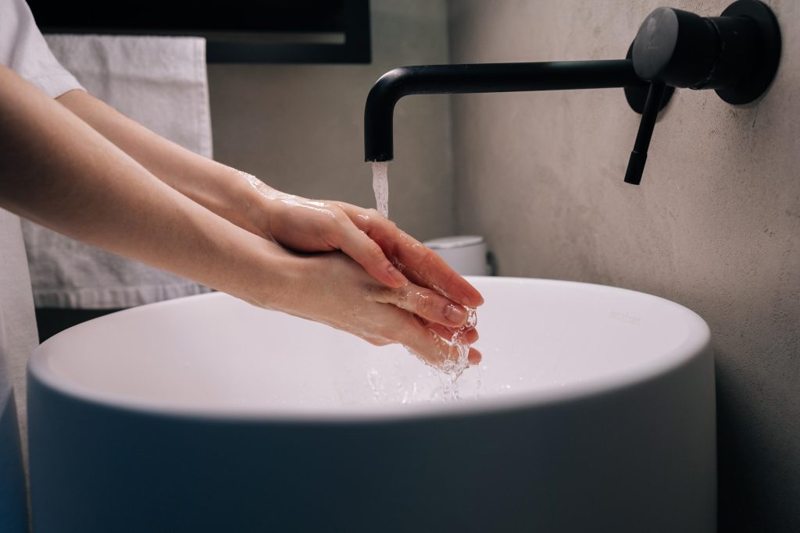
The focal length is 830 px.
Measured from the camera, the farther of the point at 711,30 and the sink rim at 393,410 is the point at 711,30.
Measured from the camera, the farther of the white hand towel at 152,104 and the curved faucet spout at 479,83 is the white hand towel.
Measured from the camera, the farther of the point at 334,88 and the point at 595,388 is the point at 334,88.
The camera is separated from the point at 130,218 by 22 inches.
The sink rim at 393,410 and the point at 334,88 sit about 31 inches from each other.
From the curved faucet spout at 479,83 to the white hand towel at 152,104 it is 22 inches.
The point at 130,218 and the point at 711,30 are 16 inches apart.
